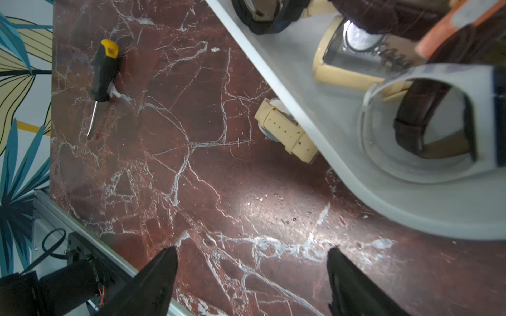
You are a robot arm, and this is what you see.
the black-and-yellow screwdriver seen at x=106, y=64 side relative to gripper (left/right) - left
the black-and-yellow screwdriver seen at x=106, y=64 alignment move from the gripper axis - left: 21 cm, then up: 8 cm
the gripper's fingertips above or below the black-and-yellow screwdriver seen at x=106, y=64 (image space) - below
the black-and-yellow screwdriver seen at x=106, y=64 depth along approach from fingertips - 22 cm
